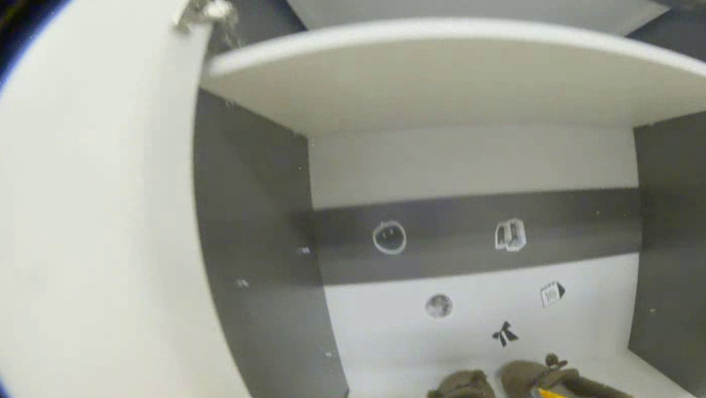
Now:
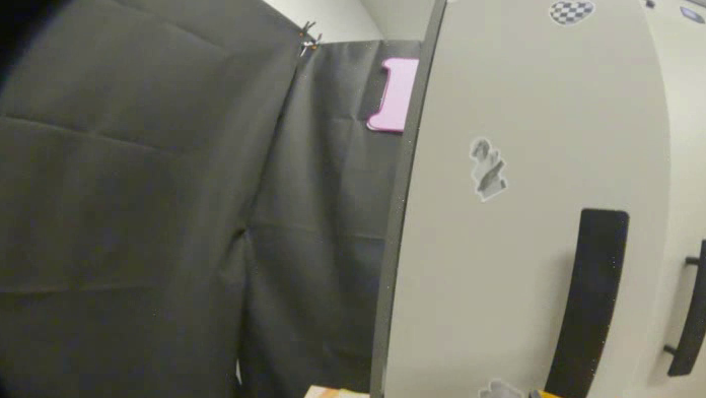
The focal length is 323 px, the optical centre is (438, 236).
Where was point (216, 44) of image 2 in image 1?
out of view
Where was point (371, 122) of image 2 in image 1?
hidden
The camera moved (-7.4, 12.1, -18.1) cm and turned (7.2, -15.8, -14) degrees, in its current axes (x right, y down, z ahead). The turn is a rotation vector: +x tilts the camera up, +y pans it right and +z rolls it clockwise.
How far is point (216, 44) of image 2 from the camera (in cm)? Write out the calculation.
Match in image 1: out of view, so can't triangulate
Estimated depth ≈ 68.1 cm
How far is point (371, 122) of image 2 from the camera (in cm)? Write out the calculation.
Match in image 1: hidden, so can't triangulate
Estimated depth ≈ 103.2 cm
